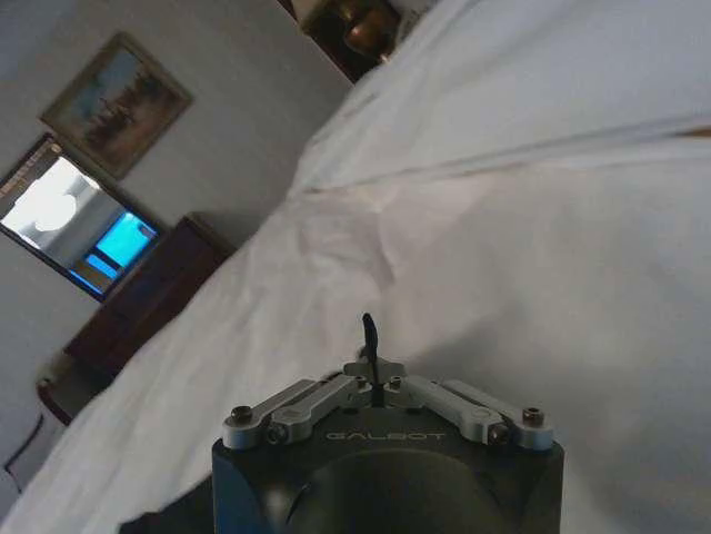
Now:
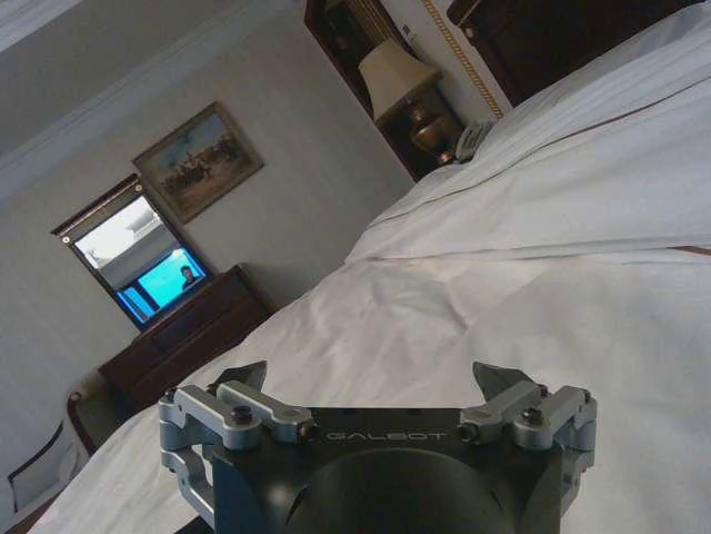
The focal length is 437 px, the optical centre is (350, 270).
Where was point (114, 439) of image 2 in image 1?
[71, 433]
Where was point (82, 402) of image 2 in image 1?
[54, 385]
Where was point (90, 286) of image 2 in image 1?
[35, 267]
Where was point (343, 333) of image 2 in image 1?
[265, 296]
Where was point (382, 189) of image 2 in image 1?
[327, 106]
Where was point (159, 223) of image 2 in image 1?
[95, 183]
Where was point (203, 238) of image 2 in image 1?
[143, 193]
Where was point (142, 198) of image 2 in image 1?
[63, 159]
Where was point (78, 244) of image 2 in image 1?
[5, 223]
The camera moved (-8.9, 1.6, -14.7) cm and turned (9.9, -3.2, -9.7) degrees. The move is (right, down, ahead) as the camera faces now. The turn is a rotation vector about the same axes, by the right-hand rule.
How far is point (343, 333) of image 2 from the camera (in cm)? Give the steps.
In image 1: (265, 296)
Lens distortion: small
Corrected for the turn = (265, 296) rotated by (-9.9, 3.2, 9.7) degrees = (279, 359)
Parallax in x = 279 - 343 = -64 px
Pixels from centre = 279 - 350 = -71 px
Depth = (focal length · move right - pixels from centre · move ahead) / parallax = (437 · (-8.9) - (-71) · (-14.7)) / (-64) = (-3889.3 - 1043.7) / (-64) = -4933 / (-64) = 77.1 cm
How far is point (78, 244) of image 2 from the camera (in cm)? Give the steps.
In image 1: (5, 223)
Lens distortion: small
Corrected for the turn = (5, 223) rotated by (-9.9, 3.2, 9.7) degrees = (53, 246)
Parallax in x = 53 - 78 = -25 px
Pixels from centre = 53 - 350 = -297 px
Depth = (focal length · move right - pixels from centre · move ahead) / parallax = (437 · (-8.9) - (-297) · (-14.7)) / (-25) = (-3889.3 - 4365.9) / (-25) = -8255.2 / (-25) = 330.2 cm
